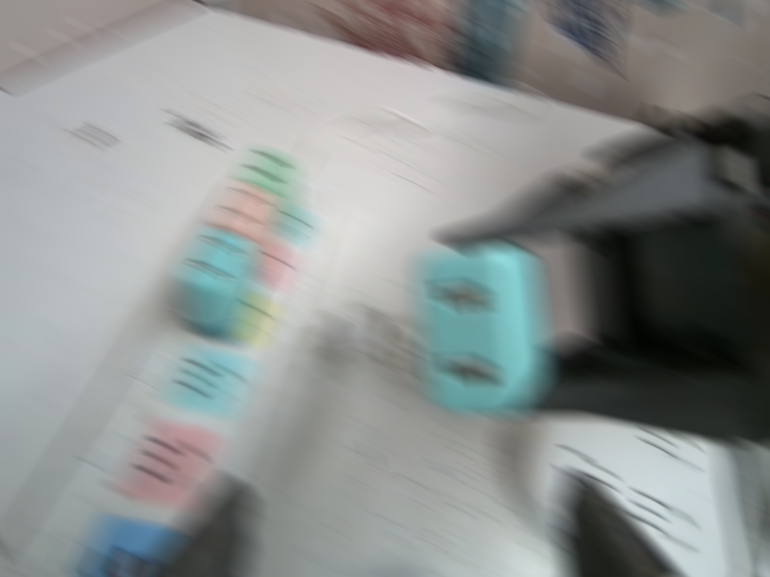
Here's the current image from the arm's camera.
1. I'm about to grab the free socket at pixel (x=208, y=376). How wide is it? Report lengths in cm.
3.5 cm.
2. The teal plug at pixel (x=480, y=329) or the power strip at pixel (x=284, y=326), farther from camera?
The power strip.
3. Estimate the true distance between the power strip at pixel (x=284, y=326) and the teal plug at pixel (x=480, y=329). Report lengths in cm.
19.1 cm.
